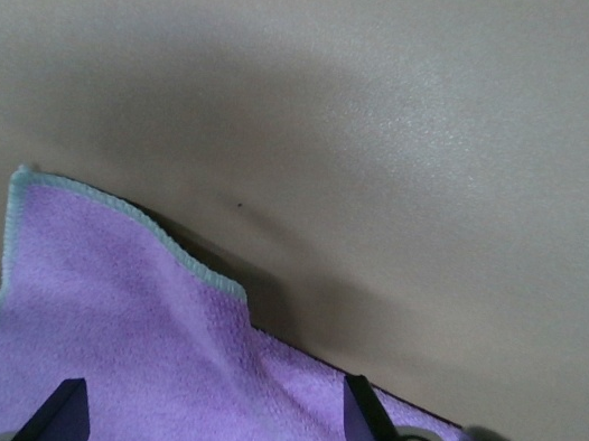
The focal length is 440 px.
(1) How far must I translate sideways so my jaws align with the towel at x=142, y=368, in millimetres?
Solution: Something like 32 mm left.
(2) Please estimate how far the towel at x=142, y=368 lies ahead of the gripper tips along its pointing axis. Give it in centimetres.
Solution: The towel at x=142, y=368: 1.8 cm.
